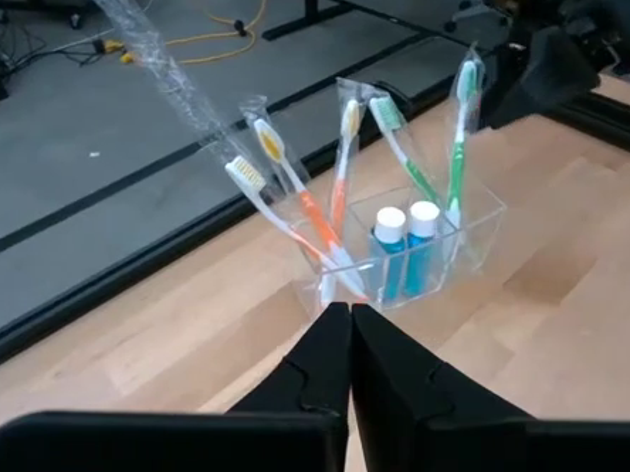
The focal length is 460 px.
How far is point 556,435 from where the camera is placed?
0.114 feet

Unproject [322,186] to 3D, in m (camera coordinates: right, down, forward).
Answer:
(0.009, -0.058, 0.540)

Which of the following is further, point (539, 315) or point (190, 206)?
point (190, 206)

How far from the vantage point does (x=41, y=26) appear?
3.026 meters

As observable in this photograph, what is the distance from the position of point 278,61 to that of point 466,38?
1166 millimetres

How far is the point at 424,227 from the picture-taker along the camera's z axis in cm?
38.7

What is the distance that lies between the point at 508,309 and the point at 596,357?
77 mm

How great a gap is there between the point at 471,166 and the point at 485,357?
0.267 meters

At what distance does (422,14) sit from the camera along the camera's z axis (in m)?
3.144

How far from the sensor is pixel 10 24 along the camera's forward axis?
302.8cm

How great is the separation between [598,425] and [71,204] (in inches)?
80.09

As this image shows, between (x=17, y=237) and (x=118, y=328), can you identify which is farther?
(x=17, y=237)

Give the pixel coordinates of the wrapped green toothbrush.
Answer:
(464, 88)

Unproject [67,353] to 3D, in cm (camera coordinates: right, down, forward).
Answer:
(-21.3, 10.2, 38.7)

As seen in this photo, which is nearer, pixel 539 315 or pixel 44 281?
pixel 539 315

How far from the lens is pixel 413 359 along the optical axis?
7.5 cm

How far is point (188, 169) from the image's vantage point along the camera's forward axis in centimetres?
196.4

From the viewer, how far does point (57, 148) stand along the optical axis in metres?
2.078
